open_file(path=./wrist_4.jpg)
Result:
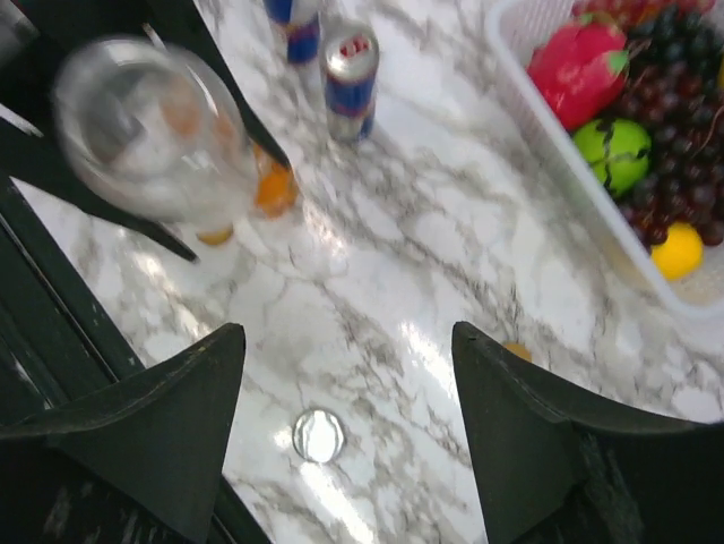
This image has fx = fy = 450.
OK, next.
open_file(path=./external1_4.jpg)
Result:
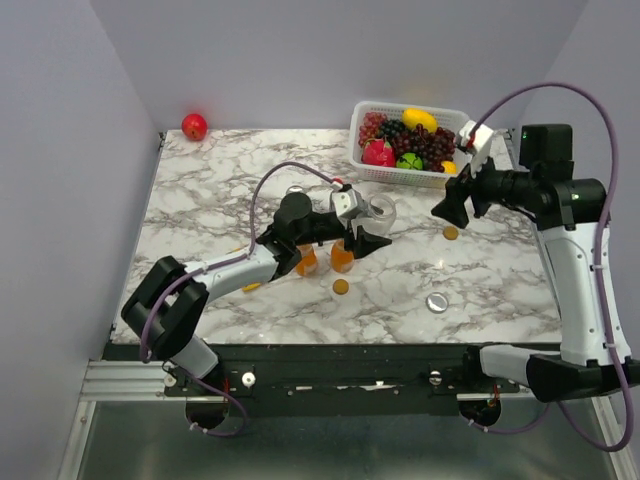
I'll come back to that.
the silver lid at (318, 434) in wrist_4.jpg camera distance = 458 mm.
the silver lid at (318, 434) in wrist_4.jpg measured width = 54 mm.
